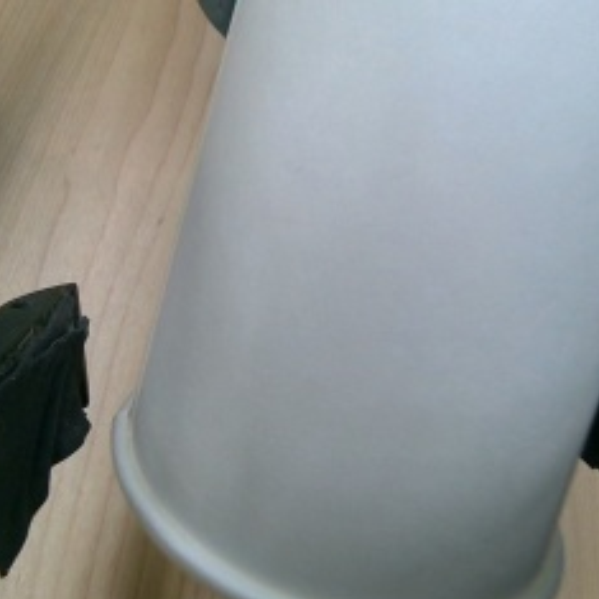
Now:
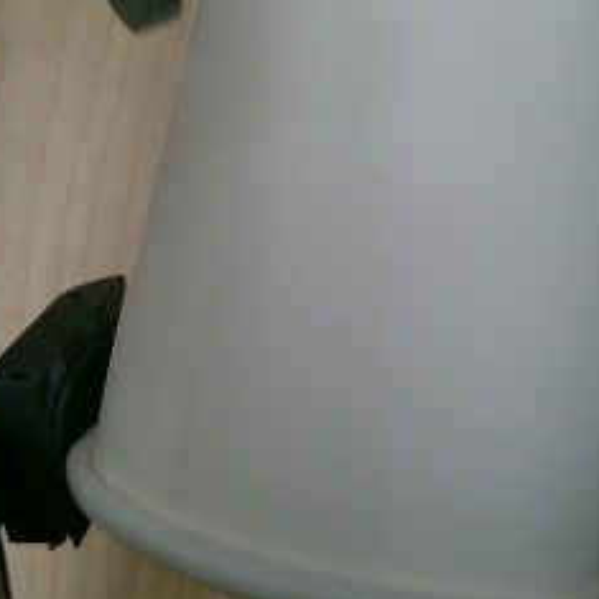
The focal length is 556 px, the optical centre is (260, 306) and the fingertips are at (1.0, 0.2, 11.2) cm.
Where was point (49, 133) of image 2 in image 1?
[94, 258]
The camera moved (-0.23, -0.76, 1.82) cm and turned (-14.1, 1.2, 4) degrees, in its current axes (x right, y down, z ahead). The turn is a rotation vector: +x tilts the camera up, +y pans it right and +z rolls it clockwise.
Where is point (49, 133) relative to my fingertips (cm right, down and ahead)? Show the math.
In image 1: (94, 258)
Lens distortion: small
With the camera's turn undone = (94, 258) rotated by (14.1, -1.2, -4) degrees = (64, 127)
Shift in x = 64 − 49 = 15 px
Pixels from centre = 64 − 260 = -196 px
Depth = (focal length × move right − pixels from centre × move ahead) ÷ shift = (556 × (-0.23) − (-196) × 1.82) ÷ 15 = (-127.88 − (-356.72)) ÷ 15 = 228.84 ÷ 15 = 15.3 cm
Right of the camera = (x − centre x) × depth ÷ focal length = (49 − 260) × 15.3 ÷ 556 = -5.8 cm
Down from the camera = (y − centre y) × depth ÷ focal length = (133 − 306) × 15.3 ÷ 556 = -4.8 cm
Offset = (right, down, depth) − fingertips = (-5.8, -4.8, 15.3) − (1.0, 0.2, 11.2) = (-6.8, -5.0, 4.1) cm
Between the fingers? no
